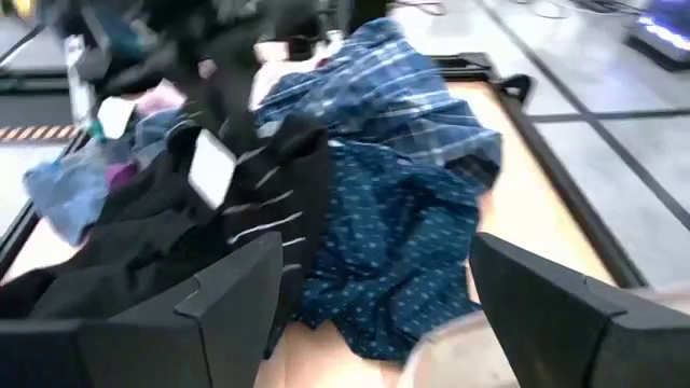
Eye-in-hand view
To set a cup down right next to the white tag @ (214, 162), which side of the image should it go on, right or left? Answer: Left
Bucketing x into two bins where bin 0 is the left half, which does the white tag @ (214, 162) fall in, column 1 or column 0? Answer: Column 0
